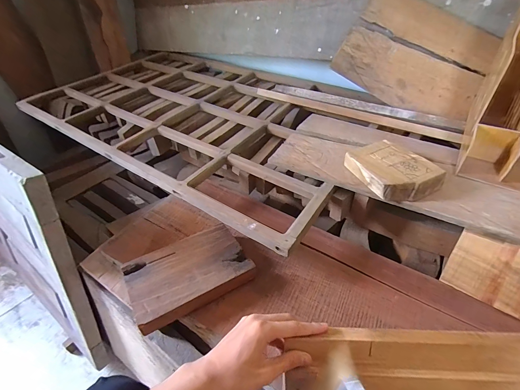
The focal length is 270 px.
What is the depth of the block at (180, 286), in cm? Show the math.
Opposite edges: (134, 319), (254, 262)
True size ≈ 26.2 cm
Size in pixels = sqrt((254 - 134)^2 + (319 - 262)^2) = 133 px
Depth = focal length * true size / size in pixels = 270 * 26.2 / 133 = 53.2 cm
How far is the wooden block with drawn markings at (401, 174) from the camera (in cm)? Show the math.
Opposite edges: (347, 152), (433, 192)
True size ≈ 21.0 cm
Size in pixels = sqrt((433 - 347)^2 + (192 - 152)^2) = 95 px
Depth = focal length * true size / size in pixels = 270 * 21.0 / 95 = 59.7 cm
